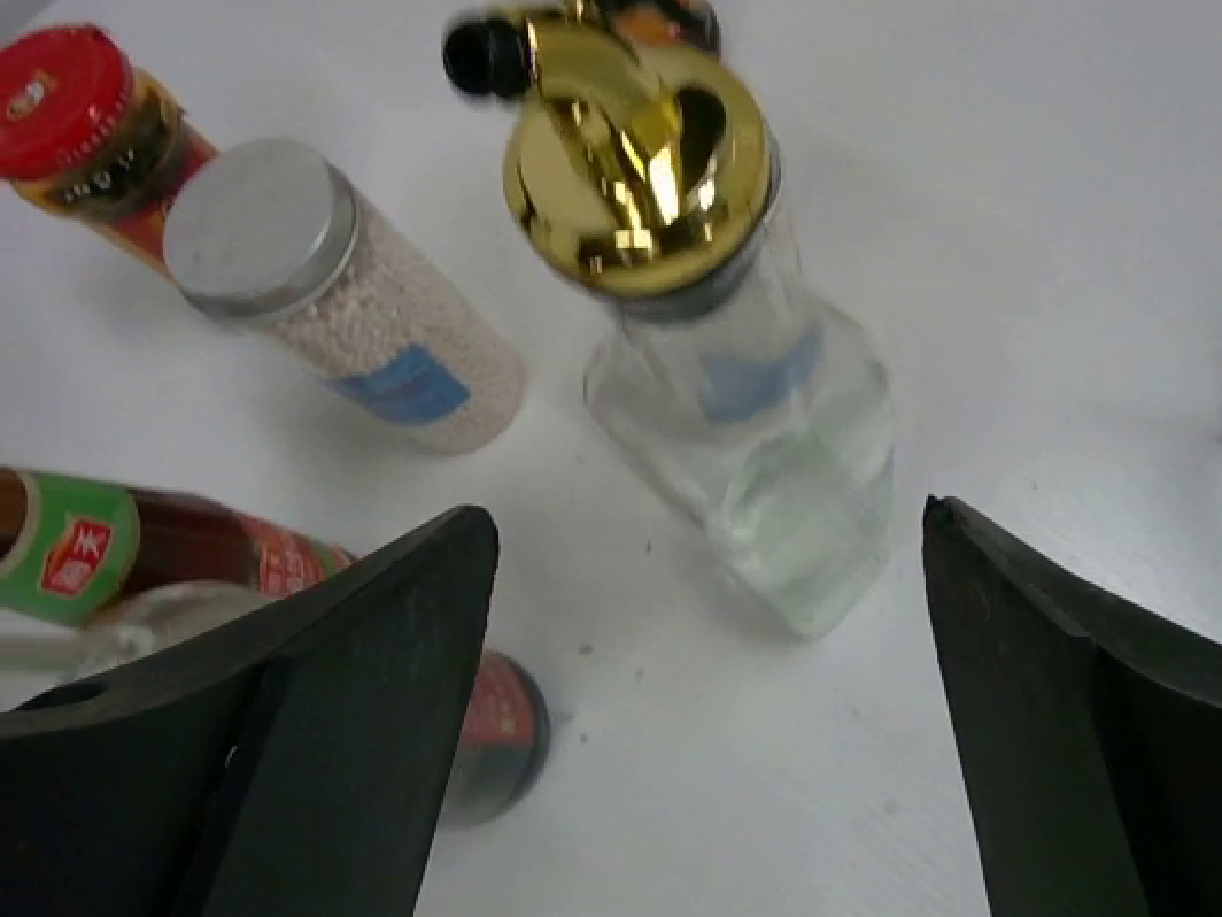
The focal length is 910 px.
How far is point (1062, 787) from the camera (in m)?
0.087
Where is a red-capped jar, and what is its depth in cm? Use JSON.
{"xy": [99, 145], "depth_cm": 32.5}
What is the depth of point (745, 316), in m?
0.140
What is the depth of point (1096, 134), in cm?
40.1
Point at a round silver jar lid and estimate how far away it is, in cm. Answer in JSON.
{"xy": [263, 226], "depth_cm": 26.8}
